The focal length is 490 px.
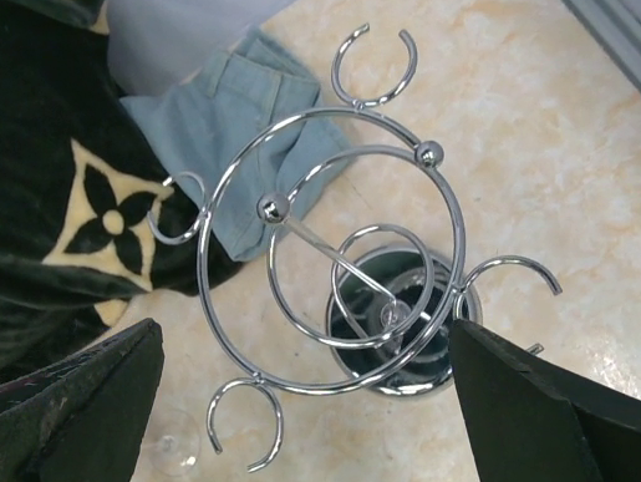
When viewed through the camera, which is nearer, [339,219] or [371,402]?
[371,402]

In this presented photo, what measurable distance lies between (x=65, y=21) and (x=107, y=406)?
1.516 ft

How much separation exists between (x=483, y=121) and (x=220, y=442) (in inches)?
16.82

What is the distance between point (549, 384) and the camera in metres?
0.093

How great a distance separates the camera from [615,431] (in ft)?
0.225

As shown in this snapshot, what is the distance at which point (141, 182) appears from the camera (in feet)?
1.630

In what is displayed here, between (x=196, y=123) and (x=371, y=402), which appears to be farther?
(x=196, y=123)

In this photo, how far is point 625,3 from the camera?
1.635 feet

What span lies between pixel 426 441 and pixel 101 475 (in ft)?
1.252

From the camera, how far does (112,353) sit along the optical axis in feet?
0.367

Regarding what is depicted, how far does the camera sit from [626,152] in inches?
17.17

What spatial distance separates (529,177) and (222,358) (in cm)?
36.3

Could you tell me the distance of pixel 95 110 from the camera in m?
0.483

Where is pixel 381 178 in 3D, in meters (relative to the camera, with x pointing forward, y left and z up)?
(0.514, -0.064, 0.065)

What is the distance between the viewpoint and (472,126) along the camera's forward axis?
1.621ft

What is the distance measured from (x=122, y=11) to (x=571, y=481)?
0.625 m

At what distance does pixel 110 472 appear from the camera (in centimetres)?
10.8

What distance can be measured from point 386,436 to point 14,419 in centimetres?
41.6

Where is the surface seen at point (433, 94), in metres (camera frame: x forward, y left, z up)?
(0.518, -0.119, 0.154)

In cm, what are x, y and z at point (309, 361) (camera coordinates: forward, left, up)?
(49.1, 1.1, -12.3)

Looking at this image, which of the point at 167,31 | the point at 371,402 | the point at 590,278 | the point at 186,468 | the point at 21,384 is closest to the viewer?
the point at 21,384

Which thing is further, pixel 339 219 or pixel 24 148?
pixel 339 219

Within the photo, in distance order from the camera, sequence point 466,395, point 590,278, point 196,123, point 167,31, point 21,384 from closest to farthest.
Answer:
point 21,384
point 466,395
point 590,278
point 196,123
point 167,31
